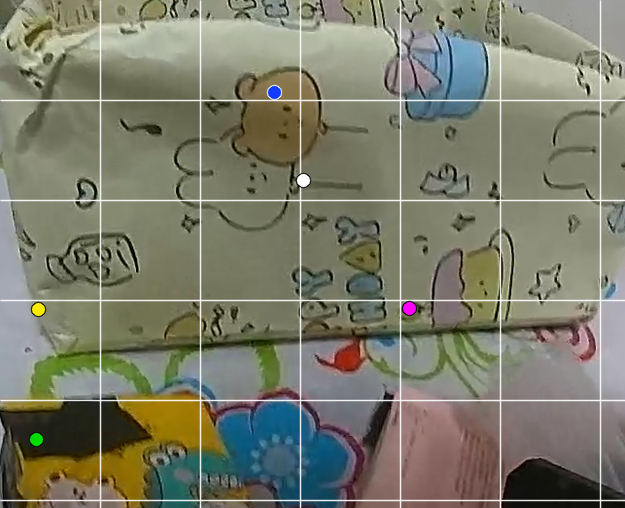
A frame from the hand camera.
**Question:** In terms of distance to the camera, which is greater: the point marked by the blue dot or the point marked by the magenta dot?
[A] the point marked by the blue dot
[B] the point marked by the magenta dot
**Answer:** [B]

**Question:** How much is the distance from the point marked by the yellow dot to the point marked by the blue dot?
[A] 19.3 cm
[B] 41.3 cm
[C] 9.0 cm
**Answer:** [C]

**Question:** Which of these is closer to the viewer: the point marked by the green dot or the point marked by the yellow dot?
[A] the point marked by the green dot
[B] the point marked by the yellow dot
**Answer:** [A]

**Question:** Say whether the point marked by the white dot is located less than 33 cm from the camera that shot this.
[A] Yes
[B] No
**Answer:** [A]

